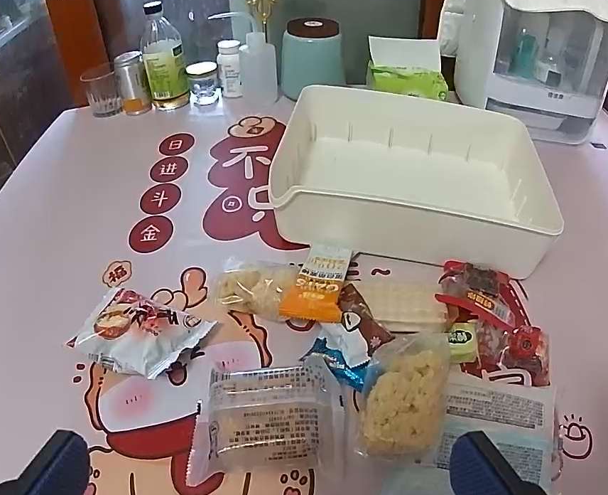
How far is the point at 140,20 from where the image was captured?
674 mm

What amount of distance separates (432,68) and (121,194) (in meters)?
0.529

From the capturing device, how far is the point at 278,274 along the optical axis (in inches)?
15.81

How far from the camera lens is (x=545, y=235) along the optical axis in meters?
0.382

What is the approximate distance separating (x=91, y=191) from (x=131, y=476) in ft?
1.319

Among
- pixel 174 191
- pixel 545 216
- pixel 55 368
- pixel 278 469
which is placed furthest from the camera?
pixel 174 191

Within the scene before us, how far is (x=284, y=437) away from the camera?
283mm

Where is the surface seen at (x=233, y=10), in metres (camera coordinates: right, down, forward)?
(-0.113, -0.423, 0.685)

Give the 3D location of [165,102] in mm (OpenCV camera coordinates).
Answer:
(-229, -256, 698)

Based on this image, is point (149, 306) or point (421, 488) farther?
point (149, 306)

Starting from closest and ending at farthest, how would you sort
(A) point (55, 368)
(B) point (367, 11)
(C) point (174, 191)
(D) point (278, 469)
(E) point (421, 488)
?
(E) point (421, 488), (D) point (278, 469), (A) point (55, 368), (C) point (174, 191), (B) point (367, 11)

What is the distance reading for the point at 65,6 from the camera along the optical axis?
1.996 feet

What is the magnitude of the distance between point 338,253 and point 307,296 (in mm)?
84

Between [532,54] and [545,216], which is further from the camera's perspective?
[532,54]

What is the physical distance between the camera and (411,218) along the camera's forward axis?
40.9cm

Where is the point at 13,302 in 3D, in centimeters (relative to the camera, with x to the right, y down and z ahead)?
(-33.2, 5.3, 41.9)

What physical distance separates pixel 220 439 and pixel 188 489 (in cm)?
5.7

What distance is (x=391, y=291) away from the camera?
40.5 centimetres

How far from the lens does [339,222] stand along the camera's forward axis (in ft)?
1.418

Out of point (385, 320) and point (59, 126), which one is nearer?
point (385, 320)

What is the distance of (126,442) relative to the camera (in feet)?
1.032

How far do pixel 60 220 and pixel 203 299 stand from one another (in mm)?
255

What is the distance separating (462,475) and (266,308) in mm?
297
